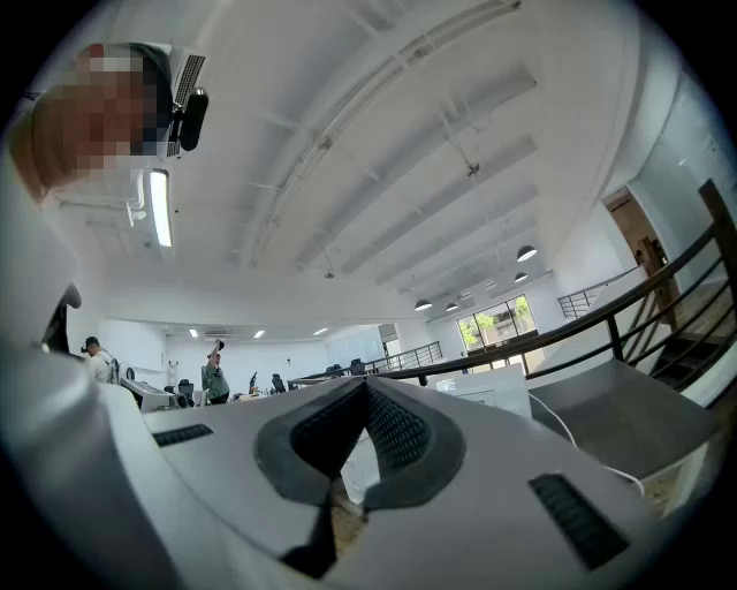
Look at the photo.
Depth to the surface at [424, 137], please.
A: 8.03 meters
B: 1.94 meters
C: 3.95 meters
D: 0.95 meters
B
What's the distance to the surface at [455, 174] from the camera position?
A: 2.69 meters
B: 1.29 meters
A
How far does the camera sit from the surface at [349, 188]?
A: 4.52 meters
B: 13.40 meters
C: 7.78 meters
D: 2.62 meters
D
